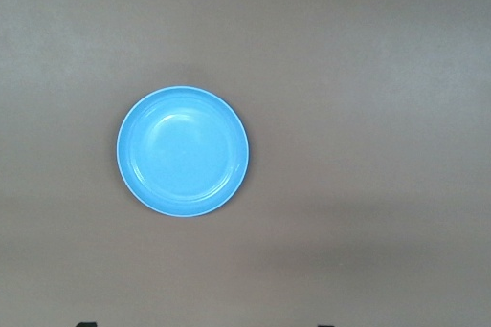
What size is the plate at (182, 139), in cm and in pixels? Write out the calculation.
True size ≈ 19.9 cm
Edges: (117, 151), (248, 151)
Size in pixels = 248 - 117 = 131 px
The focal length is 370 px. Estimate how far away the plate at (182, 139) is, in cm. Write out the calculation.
Depth = focal length · true size / size in pixels = 370 · 19.9 / 131 = 56.2 cm
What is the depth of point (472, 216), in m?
0.64
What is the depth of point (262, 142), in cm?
58.8
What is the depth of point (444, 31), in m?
0.57
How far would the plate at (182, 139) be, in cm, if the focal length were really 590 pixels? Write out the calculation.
Depth = focal length · true size / size in pixels = 590 · 19.9 / 131 = 89.6 cm
